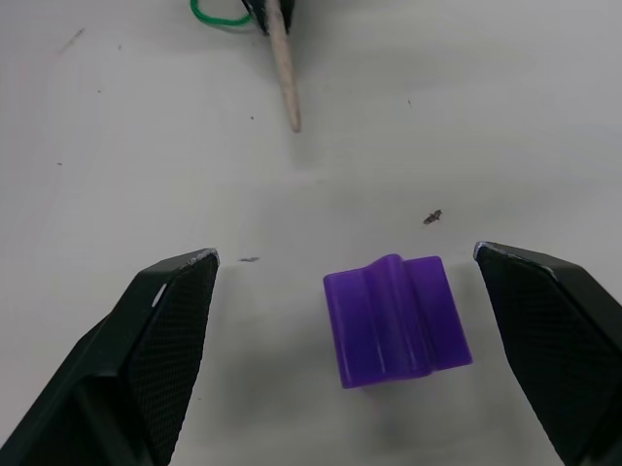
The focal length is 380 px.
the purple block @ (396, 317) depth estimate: 0.086 meters
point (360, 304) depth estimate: 0.092 meters
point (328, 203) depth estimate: 0.120 meters
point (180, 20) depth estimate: 0.145 meters
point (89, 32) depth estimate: 0.146 meters
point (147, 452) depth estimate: 0.064 meters
